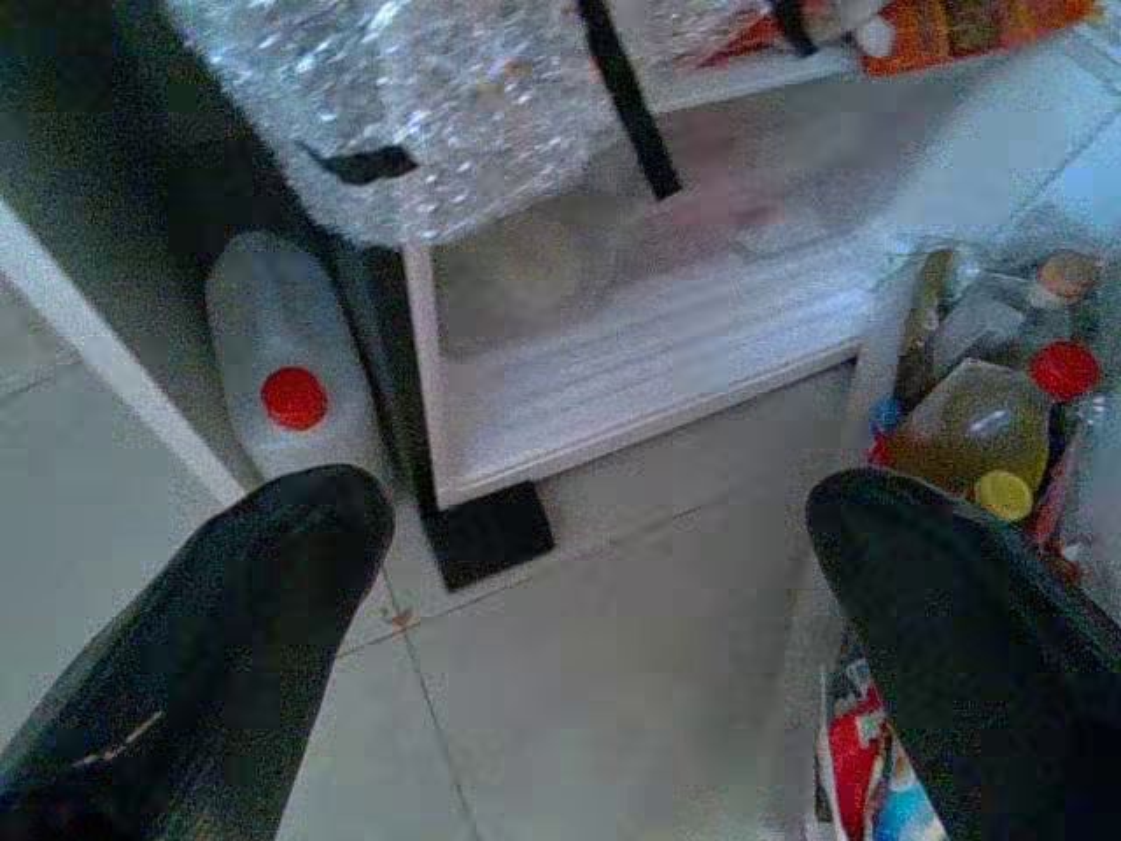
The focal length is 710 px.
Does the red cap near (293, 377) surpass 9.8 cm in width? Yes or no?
No
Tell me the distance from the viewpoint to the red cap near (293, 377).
49.9 cm or so.
